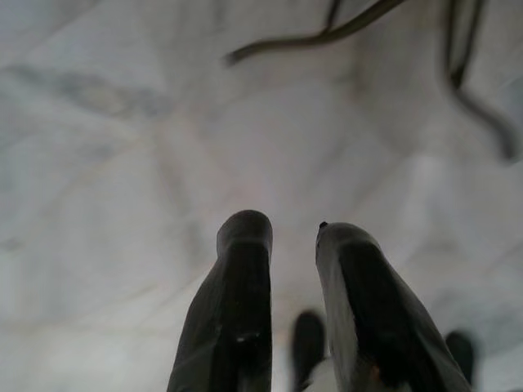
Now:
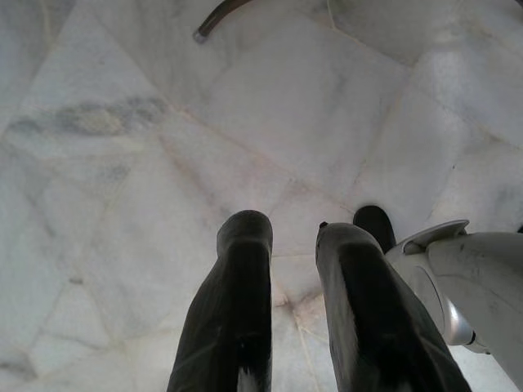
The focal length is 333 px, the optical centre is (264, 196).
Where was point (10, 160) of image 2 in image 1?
out of view
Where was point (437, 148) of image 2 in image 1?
[403, 234]
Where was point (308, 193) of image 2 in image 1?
[278, 235]
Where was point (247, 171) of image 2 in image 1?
[228, 195]
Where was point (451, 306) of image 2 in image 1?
hidden
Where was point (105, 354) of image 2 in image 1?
[10, 331]
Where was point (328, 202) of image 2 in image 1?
[293, 250]
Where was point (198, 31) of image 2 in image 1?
[230, 56]
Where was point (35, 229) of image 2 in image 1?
out of view
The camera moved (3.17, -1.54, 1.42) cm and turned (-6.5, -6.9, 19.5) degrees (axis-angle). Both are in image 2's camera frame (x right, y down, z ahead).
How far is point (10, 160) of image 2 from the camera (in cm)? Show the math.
Match in image 1: out of view, so can't triangulate
Depth ≈ 72.5 cm
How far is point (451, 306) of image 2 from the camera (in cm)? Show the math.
Match in image 1: hidden, so can't triangulate
Depth ≈ 26.1 cm
